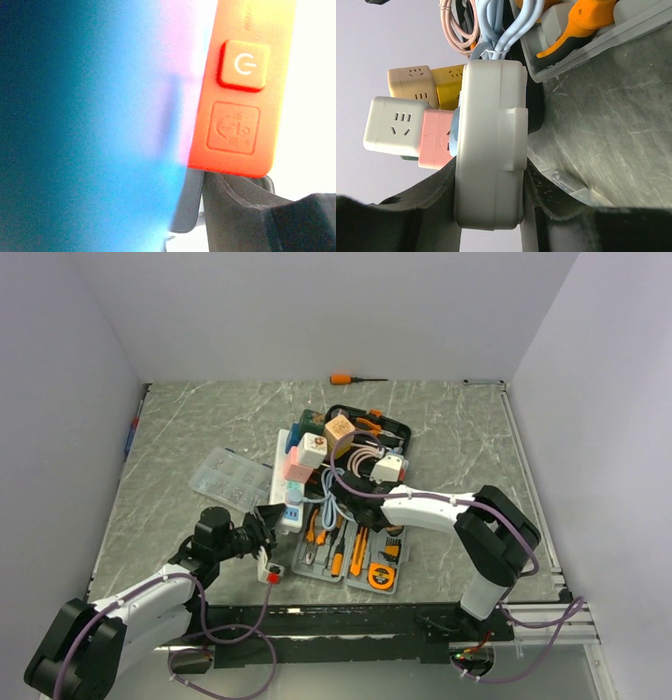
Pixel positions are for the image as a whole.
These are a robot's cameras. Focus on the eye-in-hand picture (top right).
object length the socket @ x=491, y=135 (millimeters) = 75
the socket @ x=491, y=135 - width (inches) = 1.2
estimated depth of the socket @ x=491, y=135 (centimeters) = 10.2
